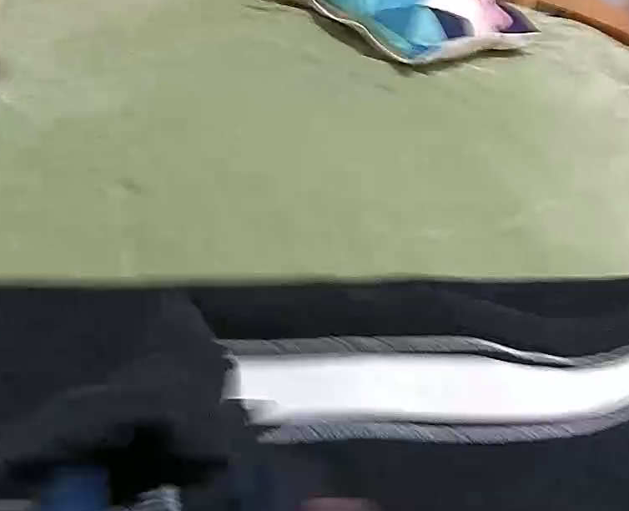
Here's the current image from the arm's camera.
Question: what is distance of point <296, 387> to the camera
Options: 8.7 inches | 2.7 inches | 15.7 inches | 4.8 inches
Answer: 8.7 inches

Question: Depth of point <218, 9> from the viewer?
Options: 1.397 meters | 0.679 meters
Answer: 0.679 meters

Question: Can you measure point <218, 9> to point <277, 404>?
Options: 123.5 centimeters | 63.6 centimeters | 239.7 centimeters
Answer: 63.6 centimeters

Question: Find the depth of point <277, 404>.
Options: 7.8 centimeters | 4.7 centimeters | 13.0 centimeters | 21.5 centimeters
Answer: 21.5 centimeters

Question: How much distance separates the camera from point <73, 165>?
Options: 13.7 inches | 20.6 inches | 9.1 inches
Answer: 13.7 inches

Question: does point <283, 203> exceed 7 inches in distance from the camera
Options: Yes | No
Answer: Yes

